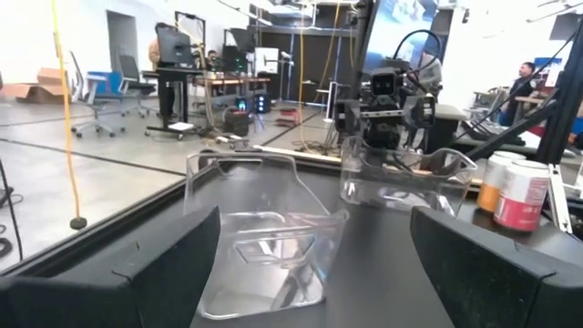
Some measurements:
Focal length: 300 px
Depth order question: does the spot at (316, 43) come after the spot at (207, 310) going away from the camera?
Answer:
yep
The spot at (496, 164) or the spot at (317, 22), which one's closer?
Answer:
the spot at (496, 164)
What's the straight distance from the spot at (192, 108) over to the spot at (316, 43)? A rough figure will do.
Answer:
246 centimetres
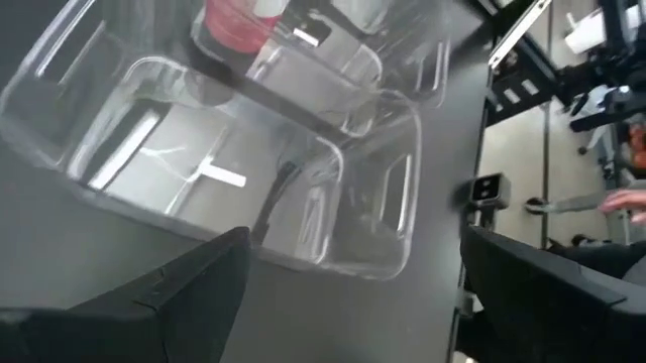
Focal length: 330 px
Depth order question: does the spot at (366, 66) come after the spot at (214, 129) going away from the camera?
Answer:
yep
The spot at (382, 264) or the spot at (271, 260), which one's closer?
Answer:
the spot at (382, 264)
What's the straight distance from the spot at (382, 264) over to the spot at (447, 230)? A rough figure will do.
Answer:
22 centimetres
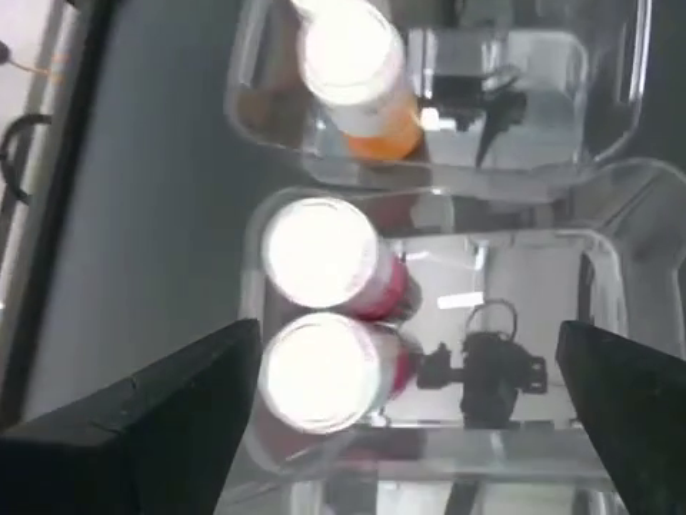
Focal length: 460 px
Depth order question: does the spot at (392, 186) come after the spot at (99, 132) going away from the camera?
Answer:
nope
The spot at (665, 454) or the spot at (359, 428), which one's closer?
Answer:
the spot at (665, 454)
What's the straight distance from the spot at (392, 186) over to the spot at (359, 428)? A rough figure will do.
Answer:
20 centimetres
